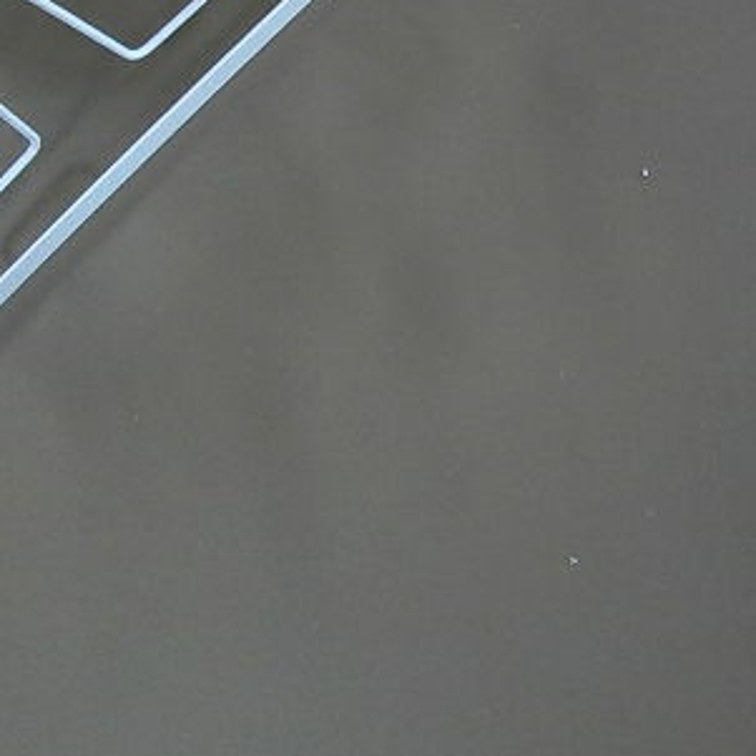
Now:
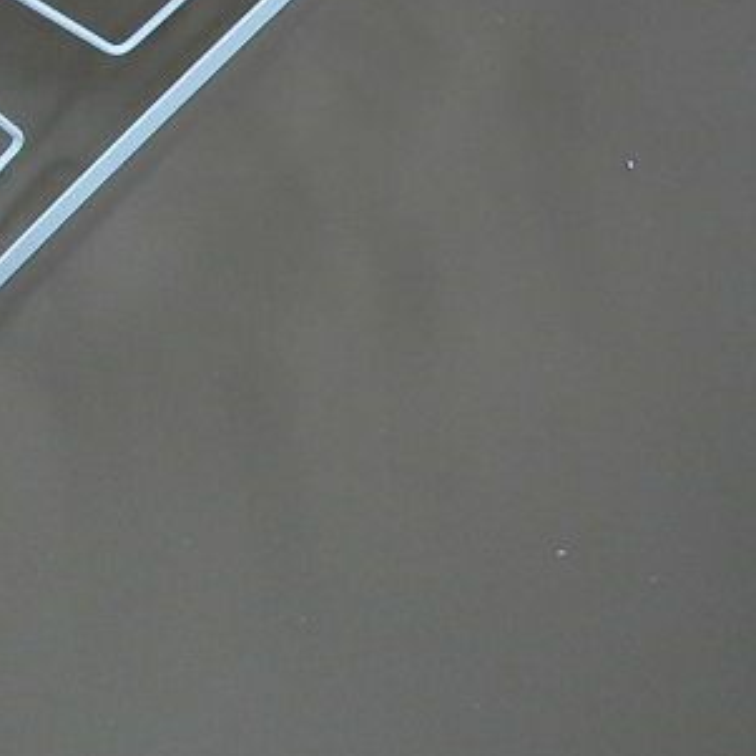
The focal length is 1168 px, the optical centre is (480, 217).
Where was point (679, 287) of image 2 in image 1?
[695, 294]
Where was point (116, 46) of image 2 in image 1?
[133, 50]
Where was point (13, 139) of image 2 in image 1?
[30, 142]
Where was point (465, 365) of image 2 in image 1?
[480, 371]
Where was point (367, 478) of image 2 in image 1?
[382, 483]
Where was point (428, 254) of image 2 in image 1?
[443, 260]
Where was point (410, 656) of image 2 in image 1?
[424, 662]
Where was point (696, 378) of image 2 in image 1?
[712, 385]
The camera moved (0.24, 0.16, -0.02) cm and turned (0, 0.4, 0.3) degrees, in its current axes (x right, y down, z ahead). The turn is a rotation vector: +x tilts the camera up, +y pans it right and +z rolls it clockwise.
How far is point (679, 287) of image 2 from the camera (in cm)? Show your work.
Same point in image 1: (695, 294)
Lens distortion: small
Corrected for the turn = (695, 294) rotated by (0, -0.4, -0.3) degrees = (687, 293)
Disparity in x = 687 - 679 = 8 px, too small to triangulate
Estimated depth ≈ 39.5 cm
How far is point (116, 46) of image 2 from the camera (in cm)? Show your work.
Same point in image 1: (133, 50)
Lens distortion: small
Corrected for the turn = (133, 50) rotated by (0, -0.4, -0.3) degrees = (123, 51)
Disparity in x = 123 - 116 = 7 px, too small to triangulate
Estimated depth ≈ 41.1 cm
